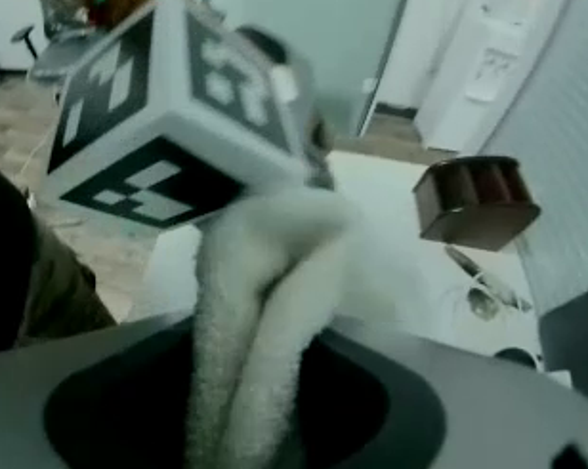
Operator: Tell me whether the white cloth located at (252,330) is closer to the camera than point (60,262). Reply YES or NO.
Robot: YES.
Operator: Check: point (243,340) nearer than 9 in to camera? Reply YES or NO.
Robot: YES.
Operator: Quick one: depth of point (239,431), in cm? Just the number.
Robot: 8.8
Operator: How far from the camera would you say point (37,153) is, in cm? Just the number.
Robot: 133.2
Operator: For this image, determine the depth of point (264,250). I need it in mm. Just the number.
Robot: 95
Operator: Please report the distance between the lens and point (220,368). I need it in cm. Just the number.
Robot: 8.9
